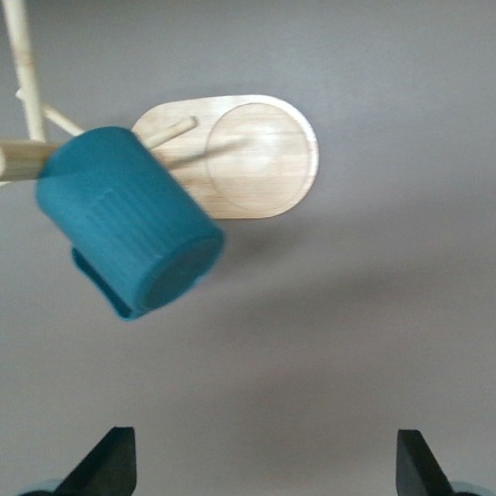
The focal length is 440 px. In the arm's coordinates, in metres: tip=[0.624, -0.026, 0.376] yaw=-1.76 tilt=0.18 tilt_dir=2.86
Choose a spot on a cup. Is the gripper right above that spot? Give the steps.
Cup: at (129, 220)
Where the gripper would land: (292, 239)
Gap right in the picture ~ -0.086 m
Gap up in the picture ~ 0.066 m
Picture right, in the arm's axes = (cos(yaw), sin(yaw)) = (cos(-1.76), sin(-1.76)) = (-0.188, -0.982)
Picture up, in the arm's axes = (-sin(yaw), cos(yaw)) = (0.982, -0.188)
Move = gap right * picture right + gap up * picture up = -0.086 * (-0.188, -0.982) + 0.066 * (0.982, -0.188) = (0.081, 0.072) m
Goal = tip + move = (0.624, -0.026) + (0.081, 0.072) = (0.705, 0.046) m
Length of the move = sqrt(0.081**2 + 0.072**2) = 0.108 m
Lined up (within 0.02 m)? 0.108 >= 0.02, so no
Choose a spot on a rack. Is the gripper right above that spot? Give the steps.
Rack: at (253, 157)
Where the gripper would land: (292, 239)
Gap right in the picture ~ -0.042 m
Gap up in the picture ~ 0.097 m
Picture right, in the arm's axes = (cos(yaw), sin(yaw)) = (cos(-1.76), sin(-1.76)) = (-0.188, -0.982)
Picture up, in the arm's axes = (-sin(yaw), cos(yaw)) = (0.982, -0.188)
Move = gap right * picture right + gap up * picture up = -0.042 * (-0.188, -0.982) + 0.097 * (0.982, -0.188) = (0.103, 0.023) m
Goal = tip + move = (0.624, -0.026) + (0.103, 0.023) = (0.727, -0.003) m
Length of the move = sqrt(0.103**2 + 0.023**2) = 0.106 m
Lined up (within 0.02 m)? 0.106 >= 0.02, so no
